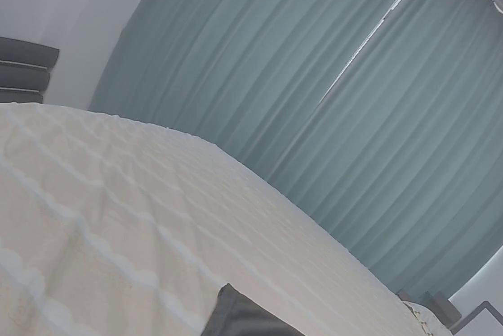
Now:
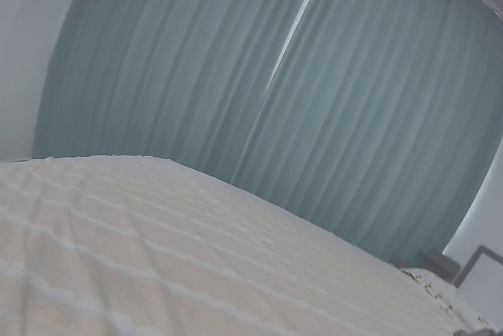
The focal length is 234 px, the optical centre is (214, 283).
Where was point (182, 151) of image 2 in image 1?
[228, 140]
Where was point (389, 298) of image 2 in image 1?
[378, 313]
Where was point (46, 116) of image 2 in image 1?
[110, 76]
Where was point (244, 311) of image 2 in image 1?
[247, 261]
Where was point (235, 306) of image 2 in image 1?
[241, 256]
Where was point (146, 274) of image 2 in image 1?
[183, 215]
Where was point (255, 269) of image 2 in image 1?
[264, 243]
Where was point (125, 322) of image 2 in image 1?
[164, 235]
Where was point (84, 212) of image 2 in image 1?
[143, 164]
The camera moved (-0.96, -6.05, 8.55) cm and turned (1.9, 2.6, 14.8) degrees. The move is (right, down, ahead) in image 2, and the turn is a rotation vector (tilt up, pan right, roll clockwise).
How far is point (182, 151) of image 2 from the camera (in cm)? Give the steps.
In image 1: (228, 140)
Lens distortion: too large to triangulate
Estimated depth ≈ 134.0 cm
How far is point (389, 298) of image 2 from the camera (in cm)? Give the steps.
In image 1: (378, 313)
Lens distortion: too large to triangulate
Estimated depth ≈ 56.8 cm
